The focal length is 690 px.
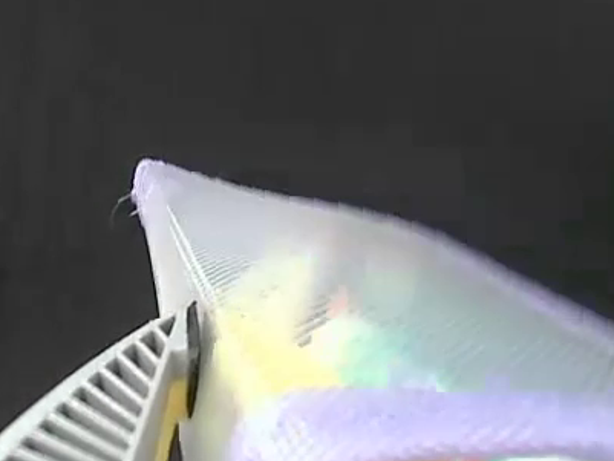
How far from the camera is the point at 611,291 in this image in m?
0.39

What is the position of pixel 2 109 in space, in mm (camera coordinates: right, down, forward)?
(-171, -68, 383)

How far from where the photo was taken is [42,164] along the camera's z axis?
0.37 metres

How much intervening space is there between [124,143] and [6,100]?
0.07 meters

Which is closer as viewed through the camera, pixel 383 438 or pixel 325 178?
pixel 383 438

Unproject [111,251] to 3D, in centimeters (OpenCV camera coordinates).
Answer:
(-10.2, 1.1, 35.9)

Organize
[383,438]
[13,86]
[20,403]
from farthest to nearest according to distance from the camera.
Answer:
[13,86] > [20,403] > [383,438]

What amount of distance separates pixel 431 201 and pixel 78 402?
312mm

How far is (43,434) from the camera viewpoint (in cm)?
9.5

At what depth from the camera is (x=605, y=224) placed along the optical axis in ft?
1.32

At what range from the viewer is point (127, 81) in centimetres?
39.9

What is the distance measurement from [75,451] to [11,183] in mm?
308

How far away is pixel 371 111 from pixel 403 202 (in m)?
0.06

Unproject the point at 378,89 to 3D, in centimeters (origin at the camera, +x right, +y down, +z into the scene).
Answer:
(4.3, -8.5, 41.9)

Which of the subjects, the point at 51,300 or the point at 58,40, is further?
the point at 58,40

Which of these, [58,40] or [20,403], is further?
[58,40]

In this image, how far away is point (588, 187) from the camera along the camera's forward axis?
41.1 cm

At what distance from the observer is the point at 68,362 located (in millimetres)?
335

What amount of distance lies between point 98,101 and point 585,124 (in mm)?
288

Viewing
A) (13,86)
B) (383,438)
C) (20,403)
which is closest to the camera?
(383,438)

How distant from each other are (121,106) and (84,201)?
6.2cm

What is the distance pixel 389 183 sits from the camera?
0.40 metres

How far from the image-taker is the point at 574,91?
0.44 metres
